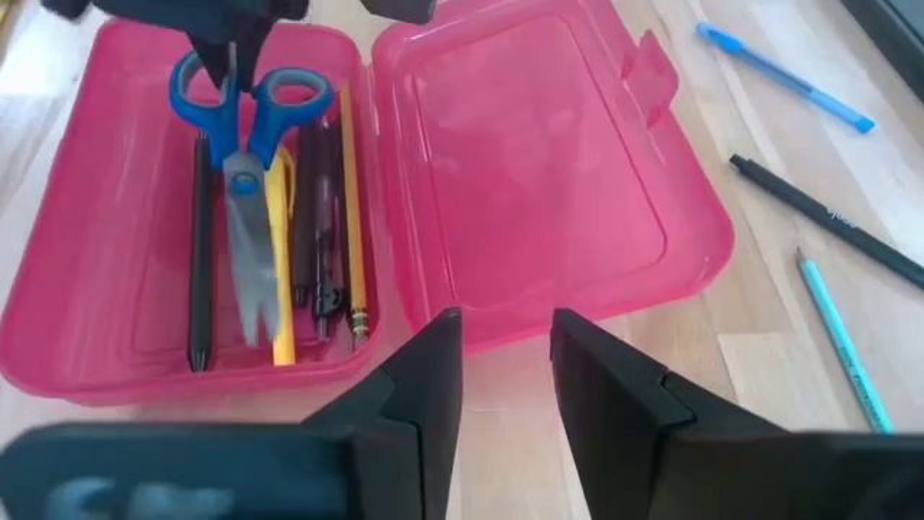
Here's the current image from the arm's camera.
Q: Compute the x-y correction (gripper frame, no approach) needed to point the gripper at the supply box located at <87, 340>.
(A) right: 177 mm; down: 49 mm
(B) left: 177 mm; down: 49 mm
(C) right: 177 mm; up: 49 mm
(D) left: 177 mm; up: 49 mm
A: B
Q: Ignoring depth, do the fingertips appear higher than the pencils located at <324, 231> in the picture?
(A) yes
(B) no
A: B
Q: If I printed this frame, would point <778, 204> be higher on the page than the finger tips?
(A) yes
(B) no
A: A
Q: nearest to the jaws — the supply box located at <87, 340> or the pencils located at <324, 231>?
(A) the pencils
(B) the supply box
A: A
